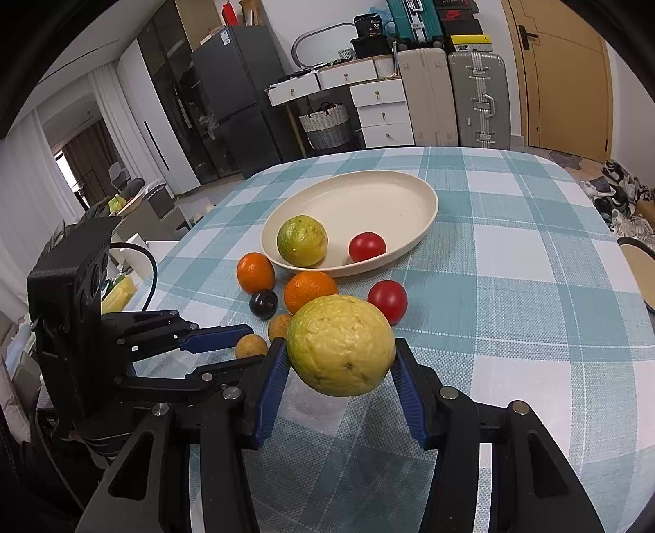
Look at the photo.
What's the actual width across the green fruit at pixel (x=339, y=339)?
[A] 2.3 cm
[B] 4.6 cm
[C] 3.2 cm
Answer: B
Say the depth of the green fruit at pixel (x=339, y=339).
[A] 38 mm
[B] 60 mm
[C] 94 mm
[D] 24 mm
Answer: C
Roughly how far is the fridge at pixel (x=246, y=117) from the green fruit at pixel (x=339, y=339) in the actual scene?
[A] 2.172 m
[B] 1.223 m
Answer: A
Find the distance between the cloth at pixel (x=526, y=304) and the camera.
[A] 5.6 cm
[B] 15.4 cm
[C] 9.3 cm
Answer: B
